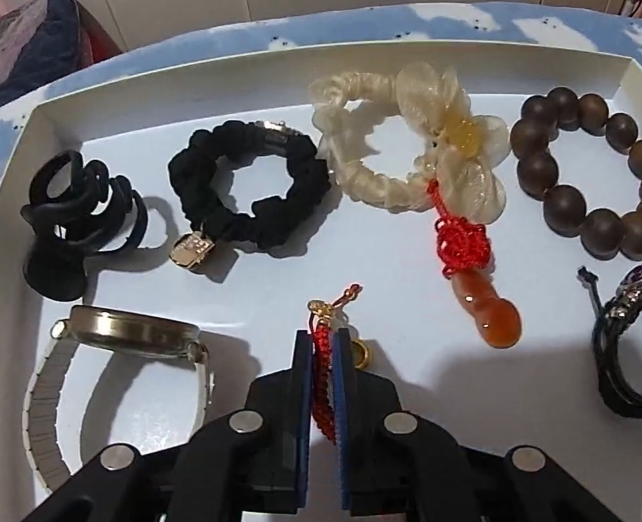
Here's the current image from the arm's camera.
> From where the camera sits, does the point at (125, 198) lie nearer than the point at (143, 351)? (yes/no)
No
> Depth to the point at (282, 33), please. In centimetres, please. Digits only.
21.6
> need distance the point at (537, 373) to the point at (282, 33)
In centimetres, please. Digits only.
21.9
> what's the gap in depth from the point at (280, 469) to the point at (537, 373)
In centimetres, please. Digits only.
6.2
